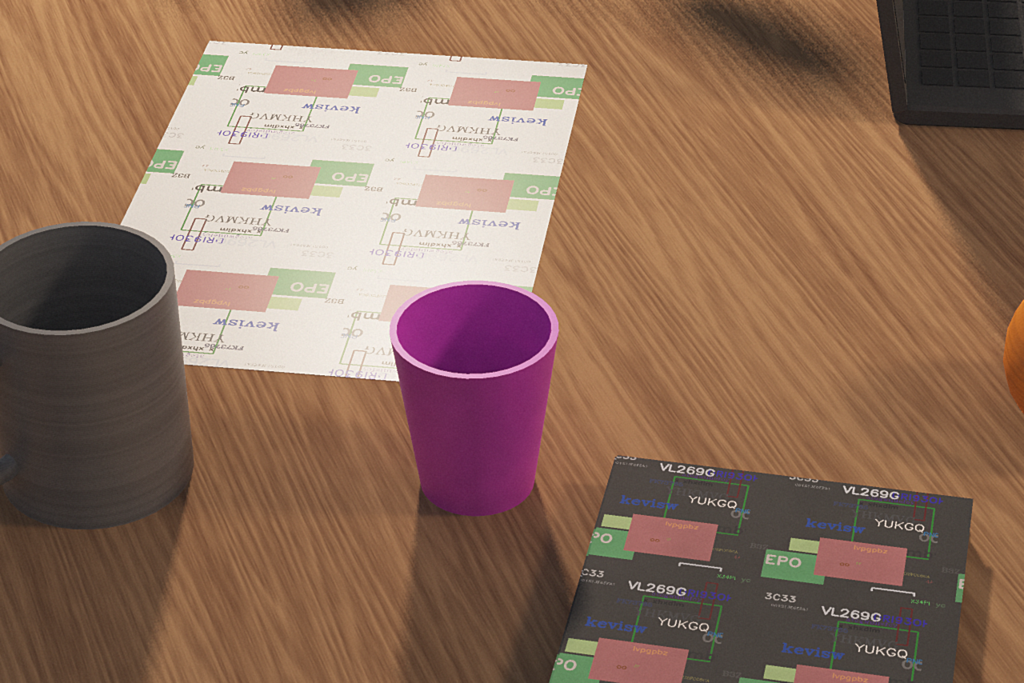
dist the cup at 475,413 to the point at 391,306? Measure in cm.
17.9 centimeters
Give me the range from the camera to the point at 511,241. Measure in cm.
129.2 centimeters
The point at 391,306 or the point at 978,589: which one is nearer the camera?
The point at 978,589
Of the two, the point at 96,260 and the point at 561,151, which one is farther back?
The point at 561,151
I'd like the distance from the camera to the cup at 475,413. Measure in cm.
107.9 centimeters
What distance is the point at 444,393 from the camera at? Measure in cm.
107.4 centimeters
